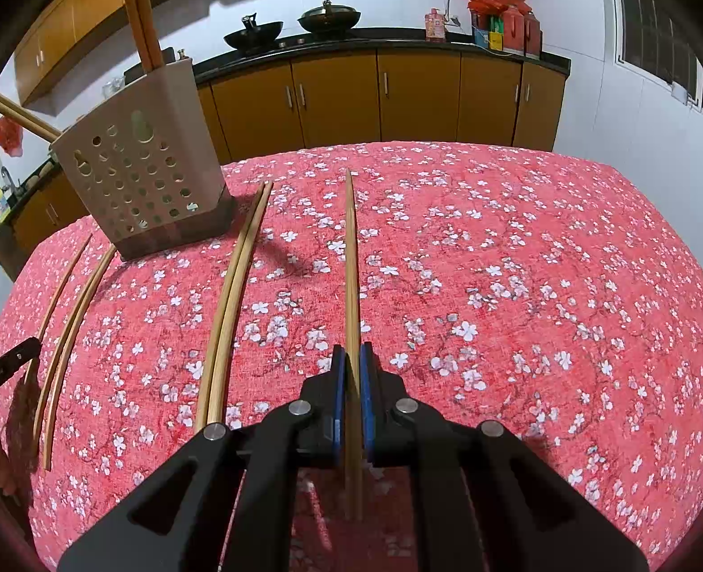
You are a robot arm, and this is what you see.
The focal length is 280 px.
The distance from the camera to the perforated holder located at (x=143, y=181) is 153 millimetres.
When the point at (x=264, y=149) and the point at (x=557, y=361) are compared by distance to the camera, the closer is the point at (x=557, y=361).
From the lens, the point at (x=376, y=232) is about 189 millimetres away.
